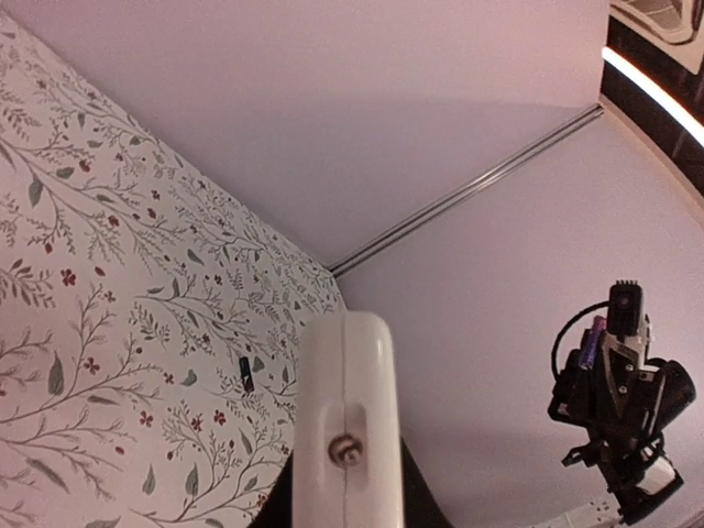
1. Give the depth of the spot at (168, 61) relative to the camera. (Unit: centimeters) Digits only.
44.5
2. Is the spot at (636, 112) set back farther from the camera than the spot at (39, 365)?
Yep.
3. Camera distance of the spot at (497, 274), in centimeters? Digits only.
87.7
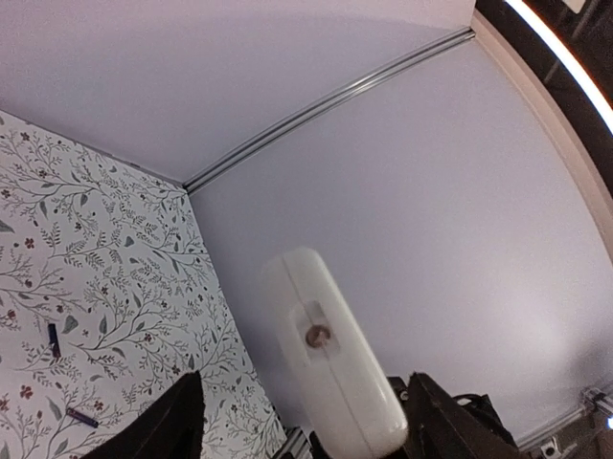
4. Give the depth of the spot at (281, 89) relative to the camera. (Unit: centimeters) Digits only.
71.8
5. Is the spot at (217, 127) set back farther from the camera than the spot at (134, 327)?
Yep.
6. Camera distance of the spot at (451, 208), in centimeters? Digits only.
72.0
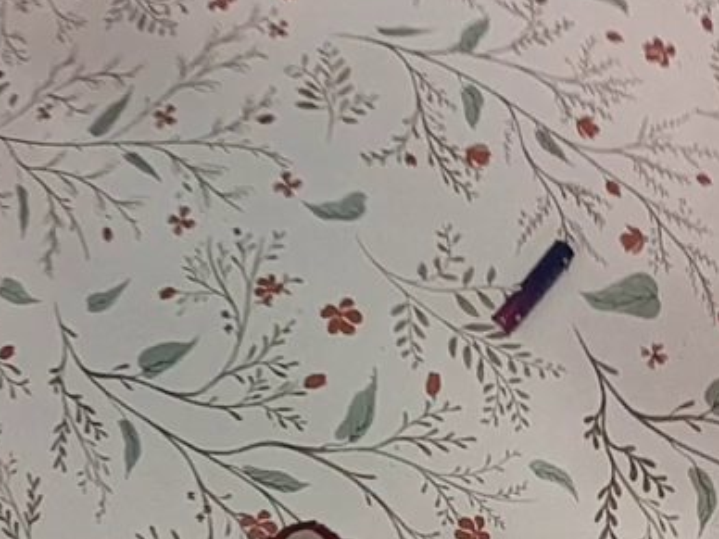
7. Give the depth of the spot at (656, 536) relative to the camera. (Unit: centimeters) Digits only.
21.9
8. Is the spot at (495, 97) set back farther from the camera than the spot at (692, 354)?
Yep.
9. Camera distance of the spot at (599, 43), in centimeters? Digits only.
28.2
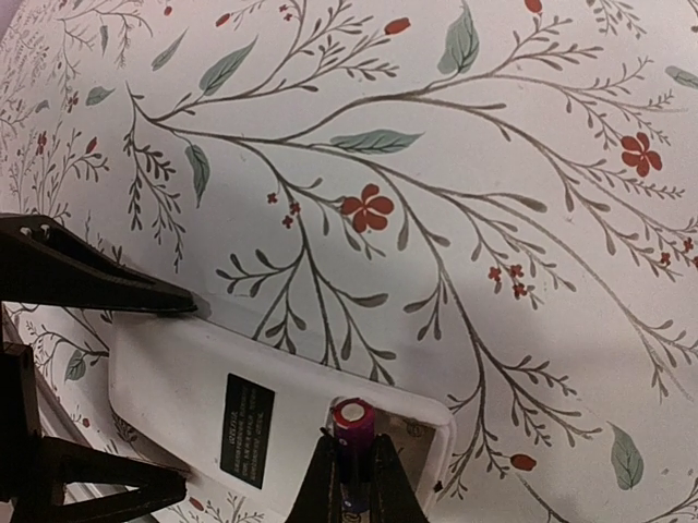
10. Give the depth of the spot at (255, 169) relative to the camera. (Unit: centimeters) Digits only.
12.7
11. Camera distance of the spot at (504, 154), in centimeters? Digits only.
10.0
